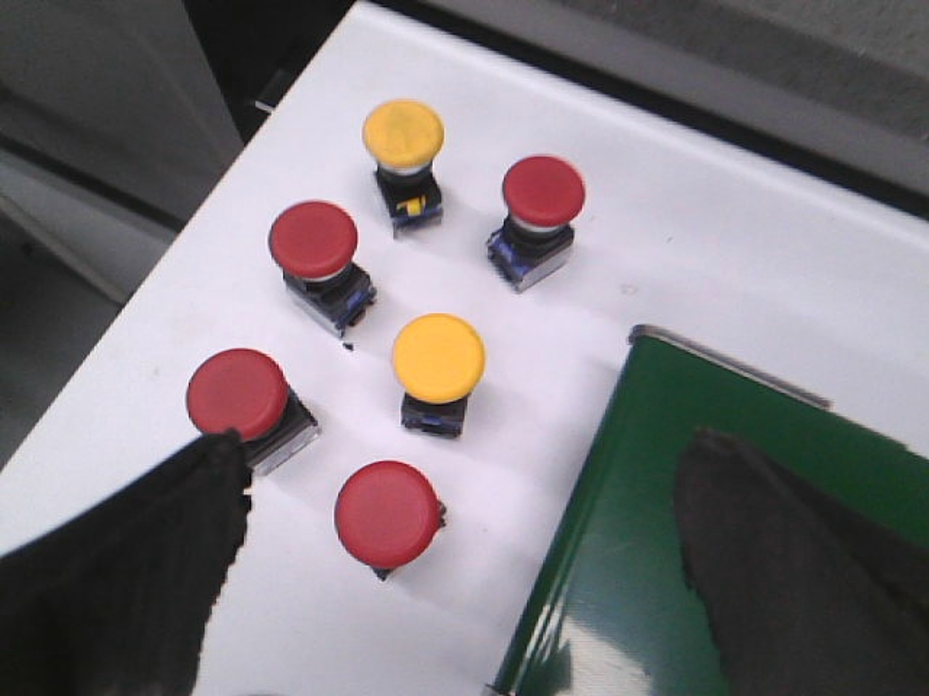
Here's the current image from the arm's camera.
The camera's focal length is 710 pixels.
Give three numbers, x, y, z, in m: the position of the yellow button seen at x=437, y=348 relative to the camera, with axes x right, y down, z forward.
-0.011, 0.013, 0.289
